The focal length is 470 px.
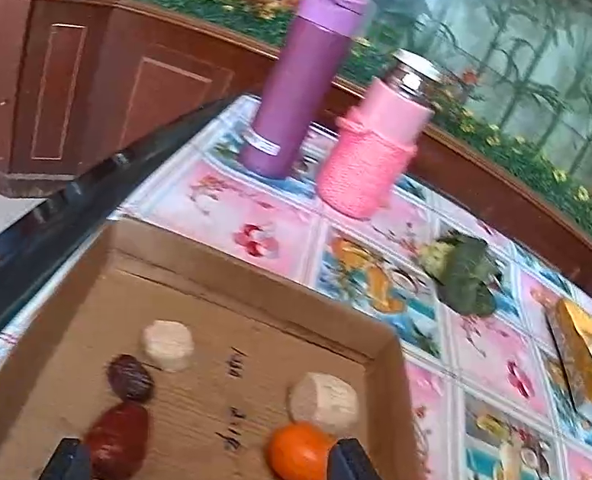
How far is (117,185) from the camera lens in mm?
368

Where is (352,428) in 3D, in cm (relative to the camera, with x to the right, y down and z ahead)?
(3.8, 11.4, 27.1)

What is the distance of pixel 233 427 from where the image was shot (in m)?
0.232

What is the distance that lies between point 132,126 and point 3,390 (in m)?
1.368

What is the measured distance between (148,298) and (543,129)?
1.451 meters

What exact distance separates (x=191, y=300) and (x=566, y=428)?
0.391 meters

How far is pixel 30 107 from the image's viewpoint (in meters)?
1.276

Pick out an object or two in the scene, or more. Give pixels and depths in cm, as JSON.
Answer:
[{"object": "red date", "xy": [122, 440], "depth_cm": 17.5}, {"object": "dark date", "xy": [130, 376], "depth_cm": 21.1}]

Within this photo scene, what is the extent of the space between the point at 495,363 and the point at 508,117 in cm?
116.1

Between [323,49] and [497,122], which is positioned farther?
[497,122]

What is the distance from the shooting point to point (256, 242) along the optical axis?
392 mm

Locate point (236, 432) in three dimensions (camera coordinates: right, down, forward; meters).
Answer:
(-0.030, 0.101, 0.230)

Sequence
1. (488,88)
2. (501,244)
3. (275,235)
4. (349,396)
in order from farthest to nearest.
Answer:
(488,88) → (501,244) → (275,235) → (349,396)

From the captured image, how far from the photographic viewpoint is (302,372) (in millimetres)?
289

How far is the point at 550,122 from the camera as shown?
4.360 ft

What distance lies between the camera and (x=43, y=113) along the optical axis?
1320 mm

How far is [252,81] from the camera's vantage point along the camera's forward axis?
4.248 ft

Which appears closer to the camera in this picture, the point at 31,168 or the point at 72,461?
the point at 72,461
